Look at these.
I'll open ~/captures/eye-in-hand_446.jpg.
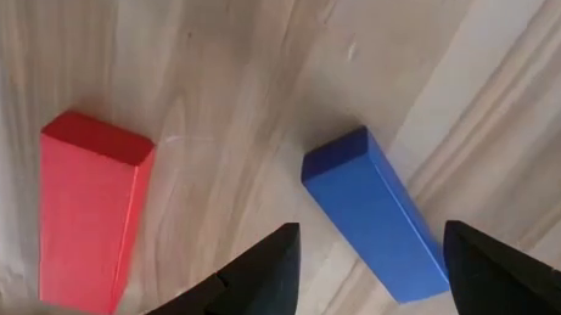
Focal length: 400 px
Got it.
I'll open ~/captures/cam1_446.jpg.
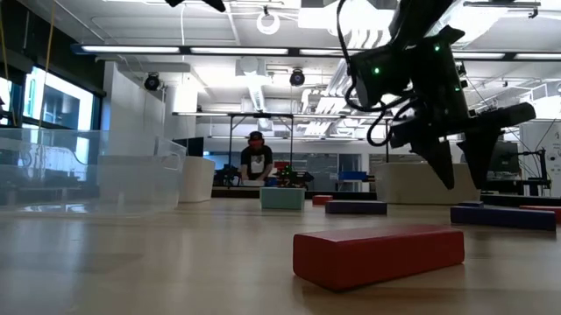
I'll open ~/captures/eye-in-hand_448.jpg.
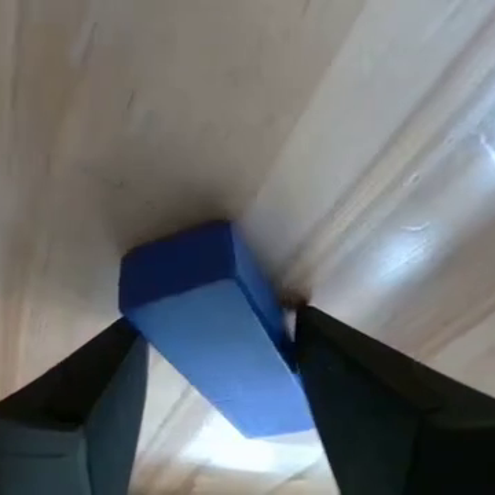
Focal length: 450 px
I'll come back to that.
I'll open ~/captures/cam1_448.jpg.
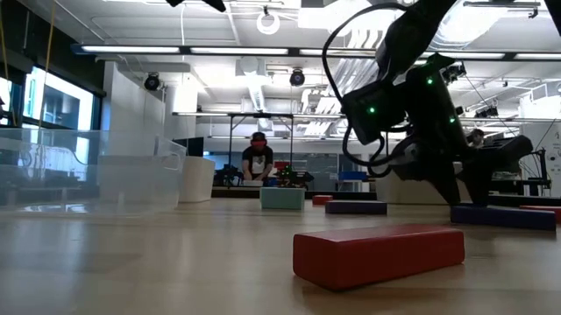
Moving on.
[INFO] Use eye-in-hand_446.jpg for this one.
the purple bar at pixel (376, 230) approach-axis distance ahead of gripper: 2 cm
